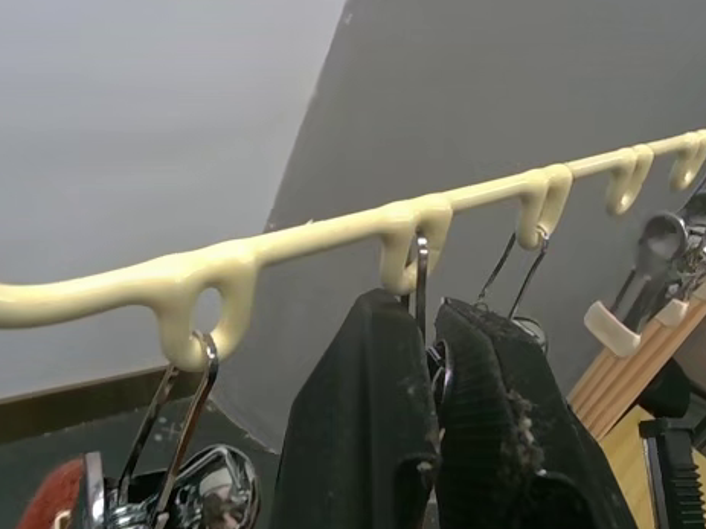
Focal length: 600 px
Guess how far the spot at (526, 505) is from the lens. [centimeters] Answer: Around 6.3 cm.
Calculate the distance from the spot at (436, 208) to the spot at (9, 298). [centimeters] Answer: Approximately 6.5 cm.
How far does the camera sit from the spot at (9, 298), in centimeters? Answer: I'd estimate 7.3 cm.
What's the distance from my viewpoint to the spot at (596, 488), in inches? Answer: 2.5 in.
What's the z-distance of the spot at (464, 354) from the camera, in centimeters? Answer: Maybe 8.2 cm.
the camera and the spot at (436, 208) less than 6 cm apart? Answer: no
